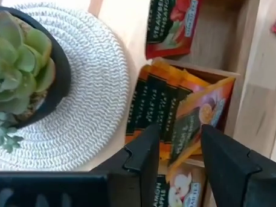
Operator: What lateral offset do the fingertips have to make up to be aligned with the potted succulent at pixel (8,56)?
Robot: left 4.7 inches
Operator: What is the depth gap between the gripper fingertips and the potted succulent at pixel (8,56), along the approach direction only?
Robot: about 1.5 inches
